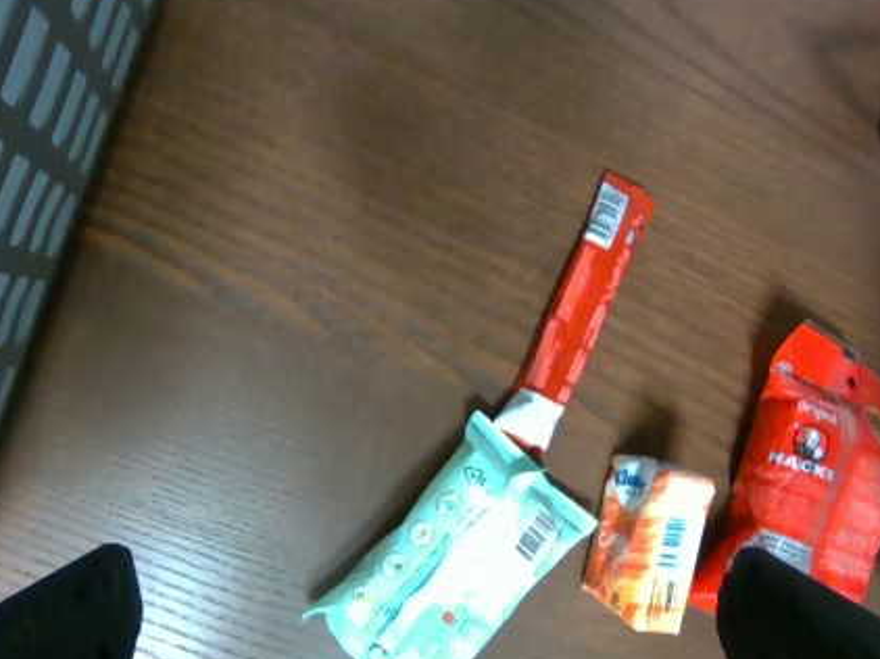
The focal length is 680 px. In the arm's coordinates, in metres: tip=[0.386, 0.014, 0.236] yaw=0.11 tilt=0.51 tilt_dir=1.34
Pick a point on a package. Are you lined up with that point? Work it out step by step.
Package: pixel (824, 468)
Spot straight below the gripper: (330, 424)
Error right in the image ≈ 0.239 m
Error up in the image ≈ -0.019 m
Image right, in the arm's axes = (cos(yaw), sin(yaw)) = (cos(0.11), sin(0.11)) = (0.994, 0.110)
Image up, in the arm's axes = (-sin(yaw), cos(yaw)) = (-0.110, 0.994)
Move = error right × image right + error up × image up = 0.239 × (0.994, 0.110) + (-0.019) × (-0.110, 0.994) = (0.240, 0.007) m
Target = tip + move = (0.386, 0.014) + (0.240, 0.007) = (0.626, 0.021) m
Distance to move = √(0.240² + 0.007²) = 0.240 m
Lined up (within 0.02 m)? 0.240 ≥ 0.02, so no
